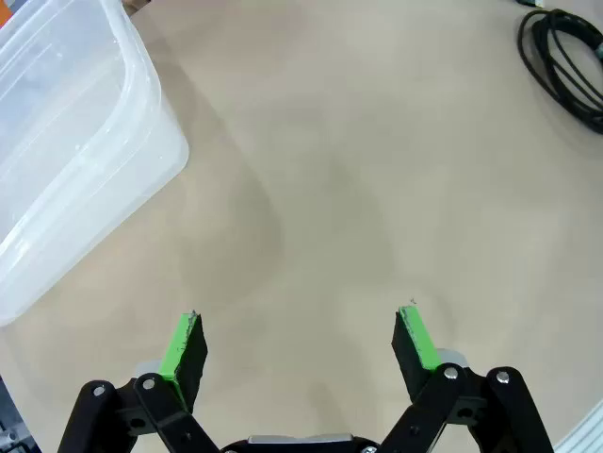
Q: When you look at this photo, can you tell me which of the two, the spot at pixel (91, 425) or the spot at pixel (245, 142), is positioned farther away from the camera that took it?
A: spot at pixel (245, 142)
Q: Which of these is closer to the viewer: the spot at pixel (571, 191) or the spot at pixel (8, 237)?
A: spot at pixel (8, 237)
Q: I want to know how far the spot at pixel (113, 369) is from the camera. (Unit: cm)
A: 25.2
